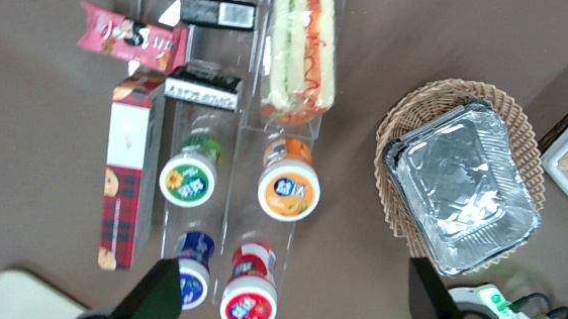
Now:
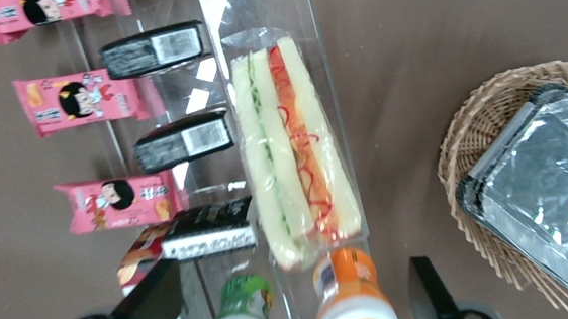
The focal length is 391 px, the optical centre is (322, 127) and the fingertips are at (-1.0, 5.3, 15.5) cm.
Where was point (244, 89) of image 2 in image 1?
out of view
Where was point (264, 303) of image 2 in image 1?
[216, 159]
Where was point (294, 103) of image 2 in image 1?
[318, 16]
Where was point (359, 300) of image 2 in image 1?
[300, 163]
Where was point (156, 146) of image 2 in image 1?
[197, 4]
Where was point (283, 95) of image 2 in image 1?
[312, 8]
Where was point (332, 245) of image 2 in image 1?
[308, 109]
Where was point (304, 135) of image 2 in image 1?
[317, 38]
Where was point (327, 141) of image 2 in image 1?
[330, 49]
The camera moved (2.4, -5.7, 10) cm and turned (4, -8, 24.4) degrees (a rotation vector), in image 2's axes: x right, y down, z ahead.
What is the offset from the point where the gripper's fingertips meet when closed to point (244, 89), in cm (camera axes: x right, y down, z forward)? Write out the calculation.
Match in image 1: out of view, so can't triangulate
Estimated depth ≈ 25.6 cm
Right of the camera = (x − centre x) × depth ÷ focal length = (244 − 322) × 25.6 ÷ 391 = -5.1 cm
Down from the camera = (y − centre y) × depth ÷ focal length = (89 − 127) × 25.6 ÷ 391 = -2.5 cm
Offset = (right, down, depth) − fingertips = (-5.1, -2.5, 25.6) − (-1.0, 5.3, 15.5) = (-4.1, -7.8, 10.1) cm
Between the fingers? no
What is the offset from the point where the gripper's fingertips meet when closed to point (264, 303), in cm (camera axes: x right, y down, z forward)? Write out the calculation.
Match in image 1: (216, 159)
Lens distortion: small
With the camera's turn undone = (216, 159) rotated by (-4, 8, -24.4) degrees = (298, 214)
Disparity in y = 214 − 303 = -89 px
Pixels from centre = 214 − 127 = 87 px
Depth = (focal length × move down − pixels from centre × move ahead) ÷ disparity = (391 × (-5.7) − 87 × 10) ÷ (-89) = (-2228.7 − 870) ÷ (-89) = -3098.7 ÷ (-89) = 34.8 cm
Right of the camera ≈ -5.3 cm
Down from the camera ≈ 15.8 cm
Offset = (right, down, depth) − fingertips = (-5.3, 15.8, 34.8) − (-1.0, 5.3, 15.5) = (-4.3, 10.5, 19.3) cm
Between the fingers? no
